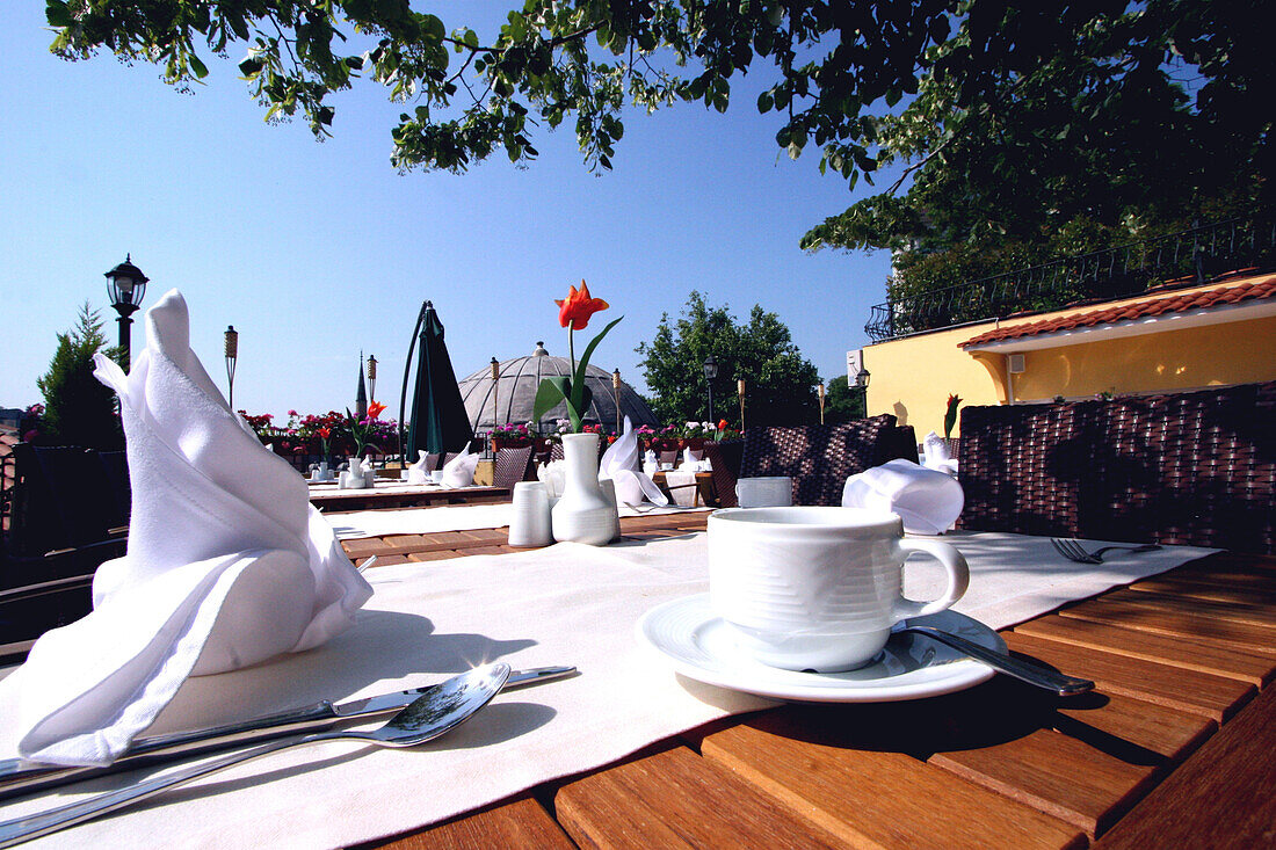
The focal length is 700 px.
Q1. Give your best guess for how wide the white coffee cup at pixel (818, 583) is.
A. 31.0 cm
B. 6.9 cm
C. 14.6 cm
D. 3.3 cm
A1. B

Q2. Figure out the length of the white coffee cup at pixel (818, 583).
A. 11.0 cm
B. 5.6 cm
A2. A

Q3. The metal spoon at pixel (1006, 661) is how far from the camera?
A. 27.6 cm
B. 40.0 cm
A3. A

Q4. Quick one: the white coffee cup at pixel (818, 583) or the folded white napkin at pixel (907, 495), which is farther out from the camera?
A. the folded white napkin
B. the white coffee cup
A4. A

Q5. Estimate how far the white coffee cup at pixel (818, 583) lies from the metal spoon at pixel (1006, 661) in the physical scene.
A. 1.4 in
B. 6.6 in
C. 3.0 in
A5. C

